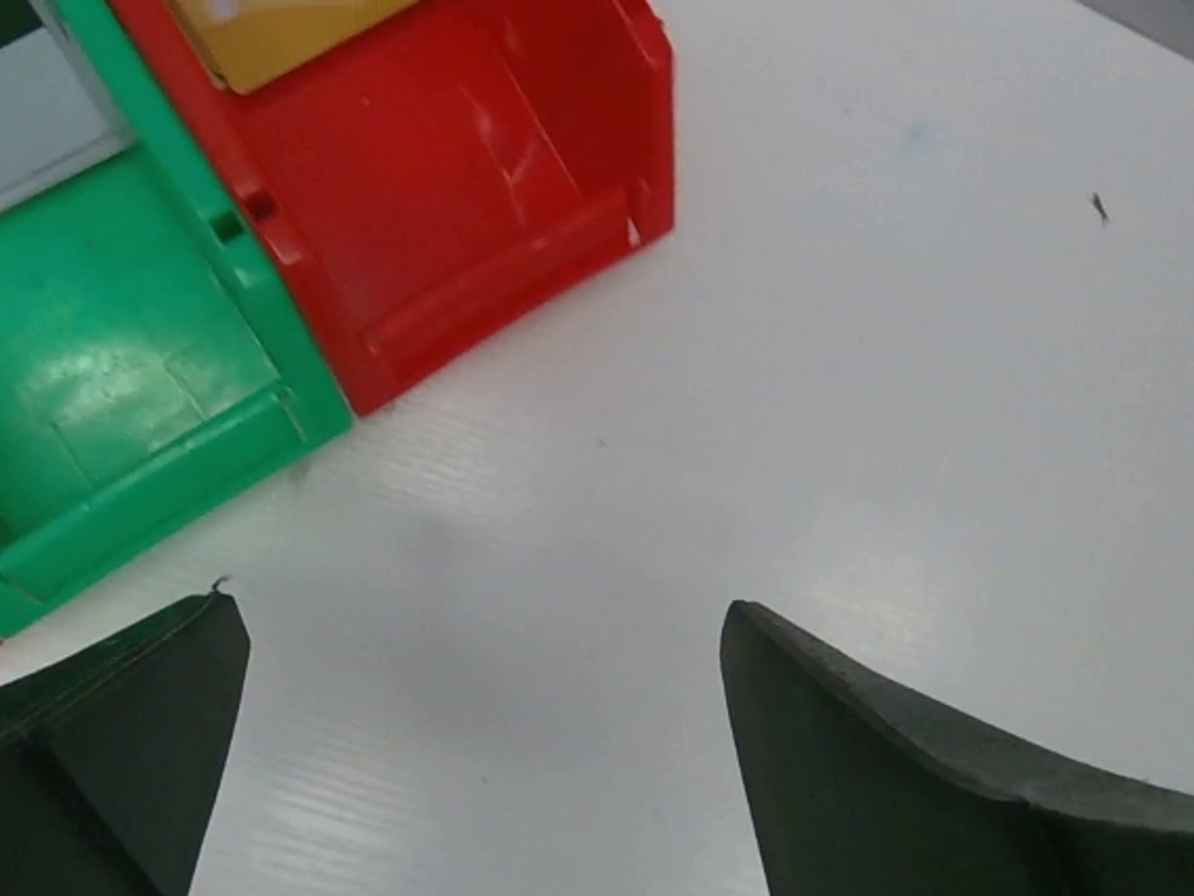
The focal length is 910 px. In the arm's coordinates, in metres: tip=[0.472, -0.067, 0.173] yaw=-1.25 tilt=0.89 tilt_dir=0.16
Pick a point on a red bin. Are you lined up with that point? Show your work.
Red bin: pixel (487, 192)
Going straight down, the gripper lands at: (405, 553)
Offset right in the image ~ 0.027 m
Offset up in the image ~ 0.123 m
Image right, in the arm's axes = (cos(yaw), sin(yaw)) = (cos(-1.25), sin(-1.25)) = (0.315, -0.949)
Image up, in the arm's axes = (-sin(yaw), cos(yaw)) = (0.949, 0.315)
Move = offset right * image right + offset up * image up = 0.027 * (0.315, -0.949) + 0.123 * (0.949, 0.315) = (0.125, 0.013) m
Target = tip + move = (0.472, -0.067) + (0.125, 0.013) = (0.597, -0.054) m
Distance to move = sqrt(0.125**2 + 0.013**2) = 0.126 m
Lined up (within 0.02 m)? 0.126 >= 0.02, so no
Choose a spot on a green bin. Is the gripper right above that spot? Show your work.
Green bin: pixel (131, 397)
Going straight down, the gripper lands at: (405, 553)
Offset right in the image ~ -0.088 m
Offset up in the image ~ 0.050 m
Image right, in the arm's axes = (cos(yaw), sin(yaw)) = (cos(-1.25), sin(-1.25)) = (0.315, -0.949)
Image up, in the arm's axes = (-sin(yaw), cos(yaw)) = (0.949, 0.315)
Move = offset right * image right + offset up * image up = -0.088 * (0.315, -0.949) + 0.050 * (0.949, 0.315) = (0.020, 0.099) m
Target = tip + move = (0.472, -0.067) + (0.020, 0.099) = (0.492, 0.032) m
Distance to move = sqrt(0.020**2 + 0.099**2) = 0.101 m
Lined up (within 0.02 m)? 0.101 >= 0.02, so no
